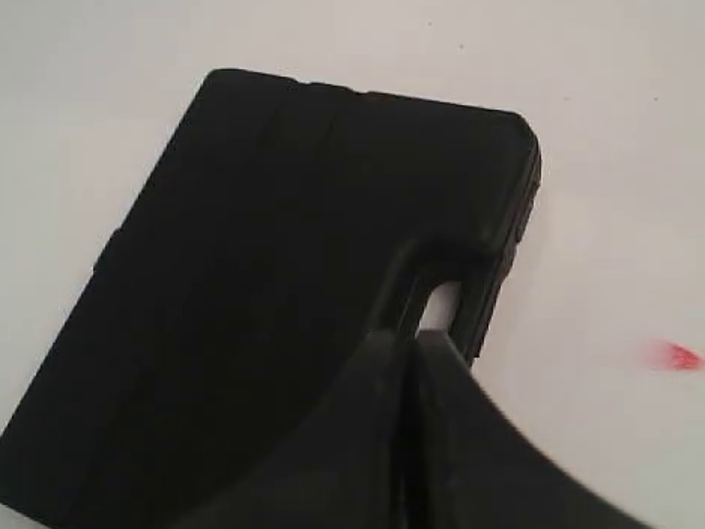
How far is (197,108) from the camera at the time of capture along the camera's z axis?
1.530ft

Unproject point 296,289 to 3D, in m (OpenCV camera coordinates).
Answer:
(-0.029, 0.013, 0.386)

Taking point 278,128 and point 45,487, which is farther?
point 278,128

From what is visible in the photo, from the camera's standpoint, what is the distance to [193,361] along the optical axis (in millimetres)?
390

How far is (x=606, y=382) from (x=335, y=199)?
169mm

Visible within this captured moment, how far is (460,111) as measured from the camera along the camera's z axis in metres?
0.40

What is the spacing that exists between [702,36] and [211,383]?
0.35 metres

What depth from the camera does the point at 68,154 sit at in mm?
560

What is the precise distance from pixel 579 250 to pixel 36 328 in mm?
347

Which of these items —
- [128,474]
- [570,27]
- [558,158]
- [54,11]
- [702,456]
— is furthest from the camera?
[54,11]

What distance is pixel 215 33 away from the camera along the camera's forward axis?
1.865 feet

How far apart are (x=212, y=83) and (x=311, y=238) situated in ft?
0.47

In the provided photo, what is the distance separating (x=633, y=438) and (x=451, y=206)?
0.14m

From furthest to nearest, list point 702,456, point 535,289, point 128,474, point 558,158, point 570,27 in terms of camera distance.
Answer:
point 570,27 → point 558,158 → point 535,289 → point 128,474 → point 702,456

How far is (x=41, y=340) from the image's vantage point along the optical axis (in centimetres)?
49.5

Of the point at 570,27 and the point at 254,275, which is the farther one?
the point at 570,27

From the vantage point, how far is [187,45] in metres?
0.57

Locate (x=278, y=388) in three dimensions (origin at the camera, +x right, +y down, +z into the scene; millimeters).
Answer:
(-35, 60, 367)

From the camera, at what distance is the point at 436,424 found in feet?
0.29

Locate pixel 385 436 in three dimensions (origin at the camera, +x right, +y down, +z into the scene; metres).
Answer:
(0.004, 0.019, 0.085)

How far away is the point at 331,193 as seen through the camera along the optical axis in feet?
1.33

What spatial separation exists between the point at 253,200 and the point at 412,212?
0.10 meters

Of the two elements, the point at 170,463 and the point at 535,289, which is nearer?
the point at 170,463
